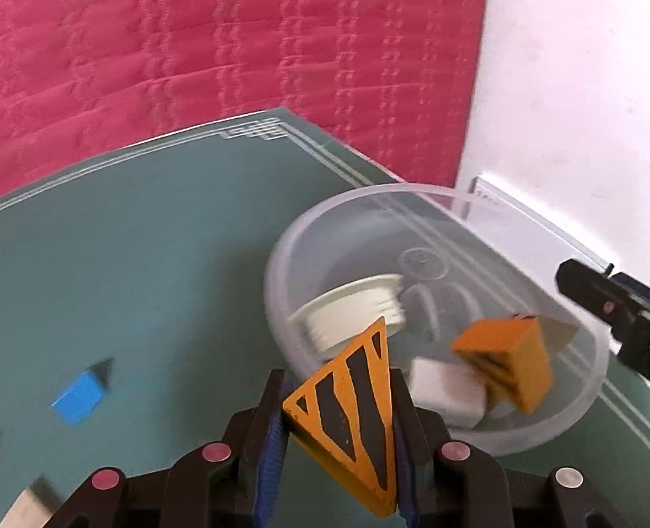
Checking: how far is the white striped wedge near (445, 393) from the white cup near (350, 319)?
Around 2.4 inches
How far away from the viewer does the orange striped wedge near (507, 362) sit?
Around 6.1 inches
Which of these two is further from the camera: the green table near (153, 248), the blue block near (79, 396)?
The green table
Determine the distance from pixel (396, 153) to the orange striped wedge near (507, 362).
Around 25.5 inches
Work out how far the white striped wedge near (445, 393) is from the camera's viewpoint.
Around 6.9 inches
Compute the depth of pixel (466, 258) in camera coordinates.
Around 11.5 inches
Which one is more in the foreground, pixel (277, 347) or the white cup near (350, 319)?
The white cup near (350, 319)
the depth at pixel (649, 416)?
Around 7.0 inches
